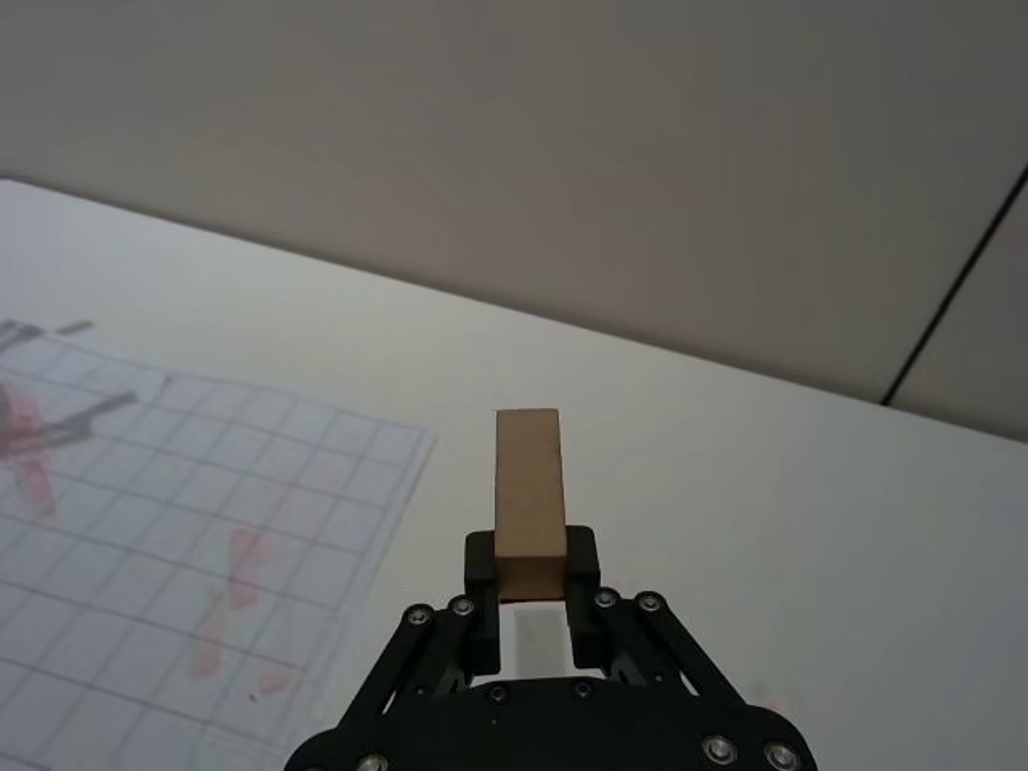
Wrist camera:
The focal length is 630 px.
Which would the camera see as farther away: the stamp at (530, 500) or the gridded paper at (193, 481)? the gridded paper
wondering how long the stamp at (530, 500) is about 5.0 cm
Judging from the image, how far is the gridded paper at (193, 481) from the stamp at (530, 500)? about 22.9 cm
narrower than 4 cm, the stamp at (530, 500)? yes
